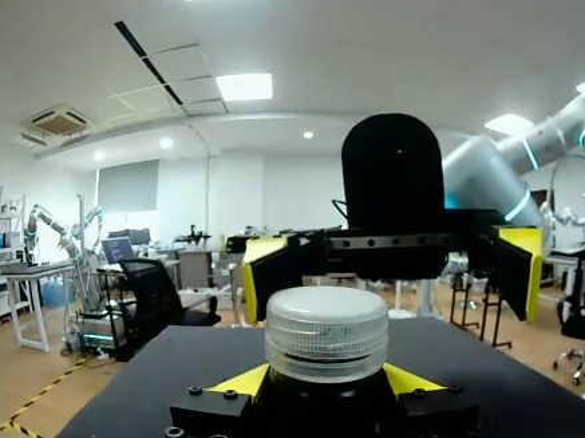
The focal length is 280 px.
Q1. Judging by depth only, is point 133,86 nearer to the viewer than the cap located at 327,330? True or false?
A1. False.

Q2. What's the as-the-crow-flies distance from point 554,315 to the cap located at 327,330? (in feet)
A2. I'd say 13.9 ft.

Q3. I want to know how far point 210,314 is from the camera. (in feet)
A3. Estimated at 4.8 ft.

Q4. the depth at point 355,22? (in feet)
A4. It's about 5.2 ft away.

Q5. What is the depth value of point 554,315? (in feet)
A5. Around 7.7 ft.

